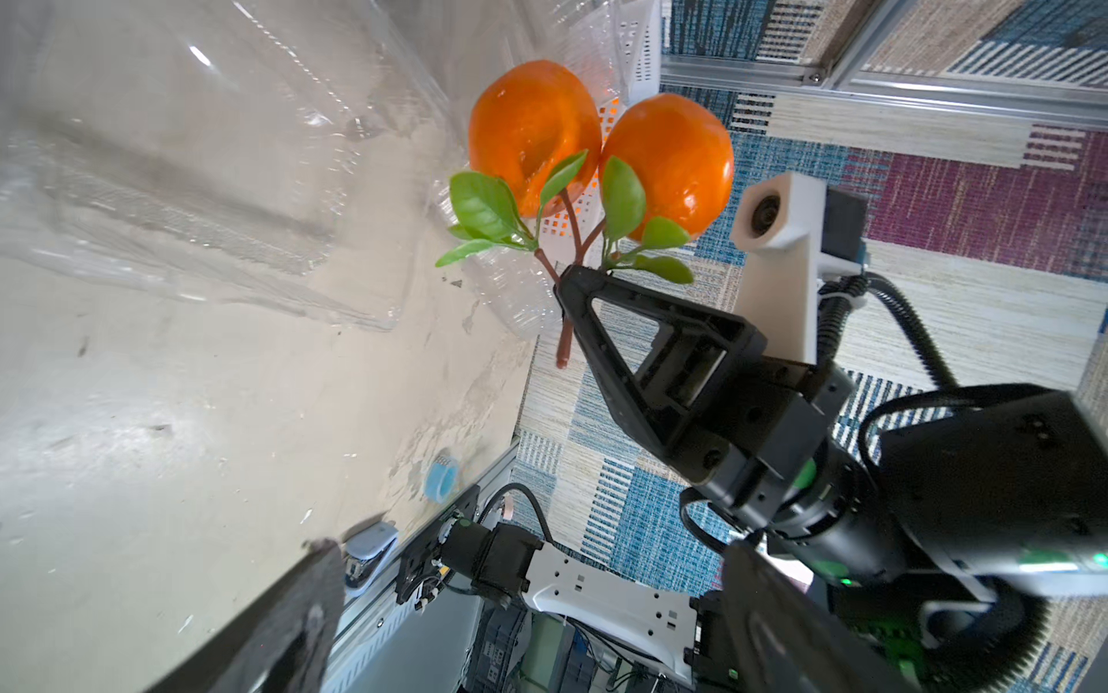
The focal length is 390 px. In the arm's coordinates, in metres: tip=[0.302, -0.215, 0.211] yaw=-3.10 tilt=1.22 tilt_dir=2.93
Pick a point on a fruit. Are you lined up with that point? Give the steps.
Fruit: at (532, 119)
Spot straight below the gripper: (67, 354)
Gap right in the image ≈ 0.139 m
Gap up in the image ≈ 0.056 m
Image right, in the arm's axes = (cos(yaw), sin(yaw)) = (cos(-3.10), sin(-3.10)) = (-0.999, -0.042)
Image up, in the arm's axes = (-sin(yaw), cos(yaw)) = (0.042, -0.999)
Move = gap right × image right + gap up × image up = 0.139 × (-0.999, -0.042) + 0.056 × (0.042, -0.999) = (-0.137, -0.062) m
Target = tip + move = (0.302, -0.215) + (-0.137, -0.062) = (0.165, -0.277) m
Length of the move = √((-0.137)² + (-0.062)²) = 0.150 m
Lined up (within 0.02 m)? 0.150 ≥ 0.02, so no
